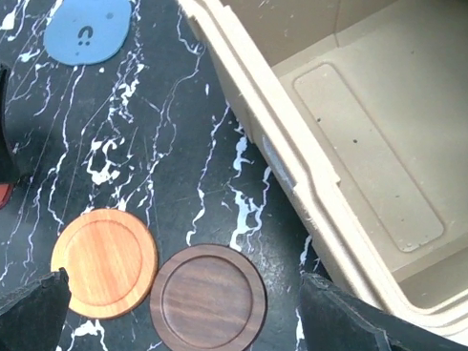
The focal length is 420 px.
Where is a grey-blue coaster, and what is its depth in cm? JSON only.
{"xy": [87, 29], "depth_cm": 39.0}
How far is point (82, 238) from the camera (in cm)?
34.2
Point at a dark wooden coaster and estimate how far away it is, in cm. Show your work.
Location: (208, 293)
Edge pixels: (150, 303), (265, 303)
Size in pixels = 265 - 150 = 115 px
Physical size: about 8.8 cm
Distance from the camera = focal length * physical size / size in pixels = 420 * 8.8 / 115 = 32.1 cm
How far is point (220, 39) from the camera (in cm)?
16.7
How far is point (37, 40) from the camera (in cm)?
39.8
